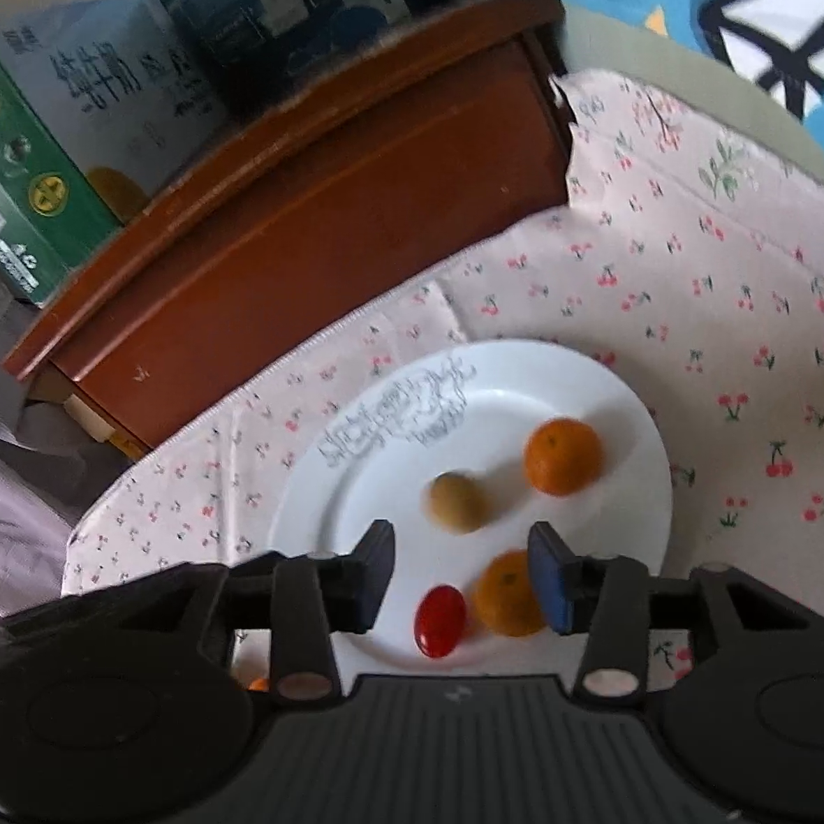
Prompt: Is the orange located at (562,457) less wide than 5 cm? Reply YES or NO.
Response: YES

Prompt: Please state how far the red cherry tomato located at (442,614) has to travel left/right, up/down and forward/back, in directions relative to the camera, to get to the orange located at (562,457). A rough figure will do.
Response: 5 cm to the right, 6 cm up, 1 cm forward

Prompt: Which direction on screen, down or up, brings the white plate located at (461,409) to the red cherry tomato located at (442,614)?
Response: Down

